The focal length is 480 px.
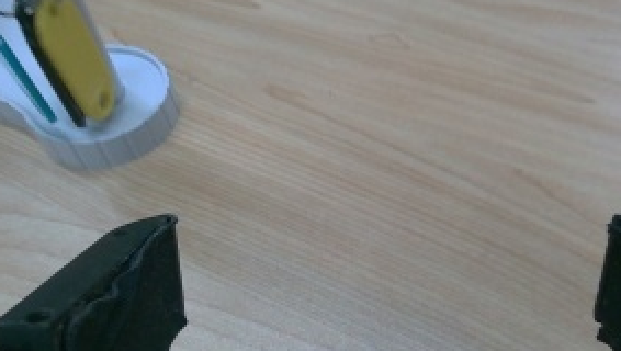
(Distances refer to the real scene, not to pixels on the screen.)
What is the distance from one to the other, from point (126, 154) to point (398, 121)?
0.11 meters

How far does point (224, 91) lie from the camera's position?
224mm

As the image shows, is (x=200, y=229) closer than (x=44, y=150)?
Yes

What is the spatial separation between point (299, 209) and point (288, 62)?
3.32 inches

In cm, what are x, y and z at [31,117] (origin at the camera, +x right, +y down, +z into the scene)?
(-11.0, -2.3, 20.0)

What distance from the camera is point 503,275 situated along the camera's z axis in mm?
164

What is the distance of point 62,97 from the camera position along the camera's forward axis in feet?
0.58

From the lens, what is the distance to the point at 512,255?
0.553 ft

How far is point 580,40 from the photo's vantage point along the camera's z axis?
241mm

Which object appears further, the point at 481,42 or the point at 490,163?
the point at 481,42

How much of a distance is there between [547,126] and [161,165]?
6.56 inches

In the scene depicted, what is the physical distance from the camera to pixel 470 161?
0.641 ft

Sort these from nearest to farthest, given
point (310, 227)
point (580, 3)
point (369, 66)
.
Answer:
point (310, 227)
point (369, 66)
point (580, 3)

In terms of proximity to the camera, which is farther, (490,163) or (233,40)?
(233,40)

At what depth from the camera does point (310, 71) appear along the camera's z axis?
231 millimetres

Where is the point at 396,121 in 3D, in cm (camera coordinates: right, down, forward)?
(3.8, -2.4, 20.9)

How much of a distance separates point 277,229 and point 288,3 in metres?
0.14

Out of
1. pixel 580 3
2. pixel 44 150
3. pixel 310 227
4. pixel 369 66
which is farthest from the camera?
pixel 580 3

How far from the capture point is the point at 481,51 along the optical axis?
0.777 ft

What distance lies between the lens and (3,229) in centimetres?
18.4

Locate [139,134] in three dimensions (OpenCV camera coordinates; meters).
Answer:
(-0.067, -0.016, 0.196)

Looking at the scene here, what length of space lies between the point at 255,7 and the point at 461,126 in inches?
5.06

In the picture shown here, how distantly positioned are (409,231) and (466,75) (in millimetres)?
93
